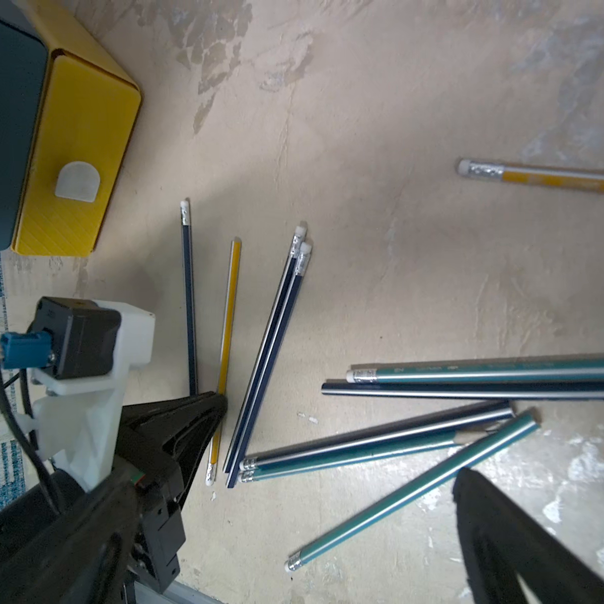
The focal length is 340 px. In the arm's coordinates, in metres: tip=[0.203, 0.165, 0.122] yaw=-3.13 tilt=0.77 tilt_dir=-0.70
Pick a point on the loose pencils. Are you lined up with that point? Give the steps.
Loose pencils: at (412, 492)
Spot straight below the gripper: (417, 402)
Error right in the picture ≈ -0.003 m
Error up in the picture ≈ -0.046 m
Picture right, in the arm's axes = (cos(yaw), sin(yaw)) = (cos(-3.13), sin(-3.13)) = (-1.000, -0.012)
Picture up, in the arm's axes = (-sin(yaw), cos(yaw)) = (0.012, -1.000)
Move = error right * picture right + error up * picture up = -0.003 * (-1.000, -0.012) + (-0.046) * (0.012, -1.000) = (0.002, 0.046) m
Goal = tip + move = (0.203, 0.165) + (0.002, 0.046) = (0.205, 0.211) m
Length of the move = sqrt(0.002^2 + 0.046^2) = 0.046 m
Lined up (within 0.02 m)? 0.046 >= 0.02, so no
